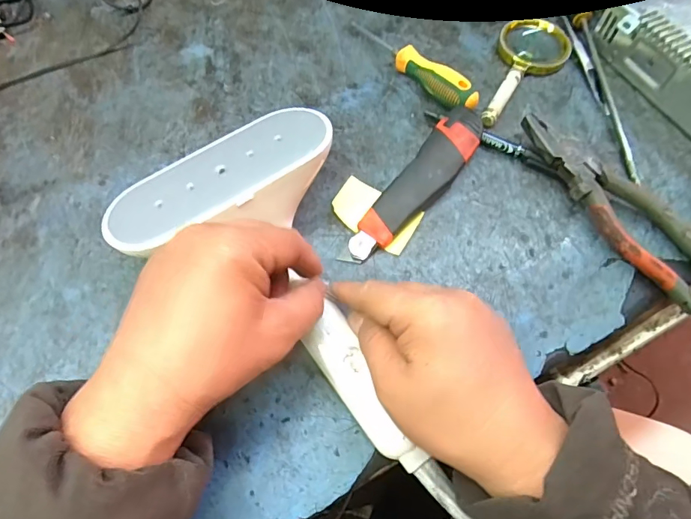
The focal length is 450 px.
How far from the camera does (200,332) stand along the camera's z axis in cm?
21.5

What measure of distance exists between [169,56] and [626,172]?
1.429ft

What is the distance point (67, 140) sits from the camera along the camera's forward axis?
1.307ft

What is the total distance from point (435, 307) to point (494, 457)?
0.261ft

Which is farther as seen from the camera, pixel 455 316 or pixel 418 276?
pixel 418 276

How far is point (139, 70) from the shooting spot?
435 mm

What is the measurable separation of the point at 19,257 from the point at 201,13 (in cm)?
29.9

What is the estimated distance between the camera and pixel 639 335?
36.0 centimetres

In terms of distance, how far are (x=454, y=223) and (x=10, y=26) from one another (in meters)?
0.477

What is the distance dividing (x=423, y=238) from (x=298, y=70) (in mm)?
211

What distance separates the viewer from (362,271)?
0.349 meters

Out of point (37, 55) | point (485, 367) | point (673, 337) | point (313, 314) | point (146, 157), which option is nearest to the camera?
point (485, 367)

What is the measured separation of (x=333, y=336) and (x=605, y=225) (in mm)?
230

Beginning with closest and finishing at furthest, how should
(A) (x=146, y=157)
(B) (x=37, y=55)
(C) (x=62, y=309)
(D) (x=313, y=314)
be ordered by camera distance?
(D) (x=313, y=314), (C) (x=62, y=309), (A) (x=146, y=157), (B) (x=37, y=55)

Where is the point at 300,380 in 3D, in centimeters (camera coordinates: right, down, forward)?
(-3.1, 8.4, 31.3)

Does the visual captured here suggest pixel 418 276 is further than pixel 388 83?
No

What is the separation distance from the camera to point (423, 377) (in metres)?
0.236

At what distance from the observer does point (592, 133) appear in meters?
0.411

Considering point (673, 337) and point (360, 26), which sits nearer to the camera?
point (360, 26)

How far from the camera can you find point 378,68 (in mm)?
438

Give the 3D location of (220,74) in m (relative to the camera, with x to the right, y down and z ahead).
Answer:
(-0.120, -0.177, 0.434)

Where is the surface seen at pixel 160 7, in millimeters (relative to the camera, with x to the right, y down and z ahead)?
(-193, -263, 473)

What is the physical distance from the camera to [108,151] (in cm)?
39.4
